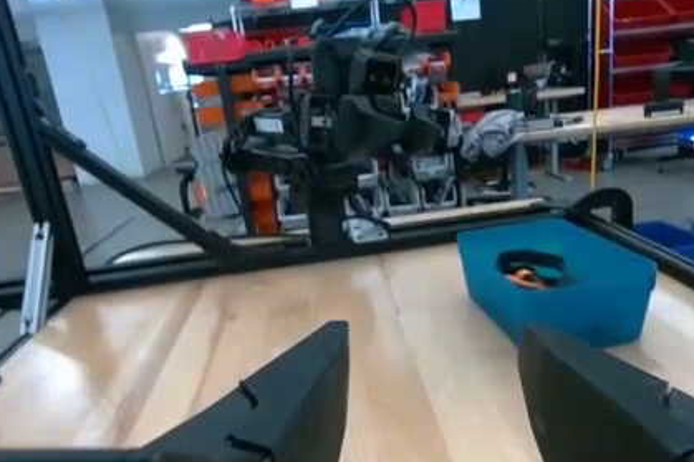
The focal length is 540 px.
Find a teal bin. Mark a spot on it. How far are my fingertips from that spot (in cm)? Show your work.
Where the fingertips would meet: at (432, 341), depth ≈ 10.9 cm
Teal bin: at (593, 307), depth ≈ 43.7 cm
Ahead = object depth − fingertip depth = 43.7 − 10.9 = 32.8 cm
Right of the fingertips ≈ 16.4 cm
Down from the fingertips ≈ 2.8 cm
Straight-line distance = √(ahead² + right² + down²) = √(32.8² + 16.4² + 2.8²) = 36.8 cm
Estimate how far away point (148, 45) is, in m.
4.936
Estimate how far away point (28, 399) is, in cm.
47.8
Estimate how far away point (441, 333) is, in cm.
51.6
